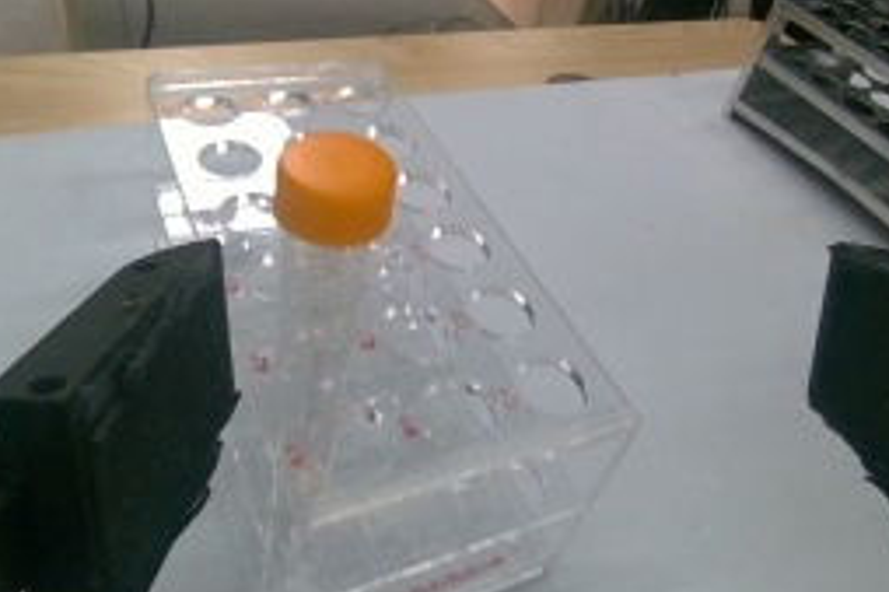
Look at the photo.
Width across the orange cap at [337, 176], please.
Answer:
The orange cap at [337, 176]: about 0.8 in.
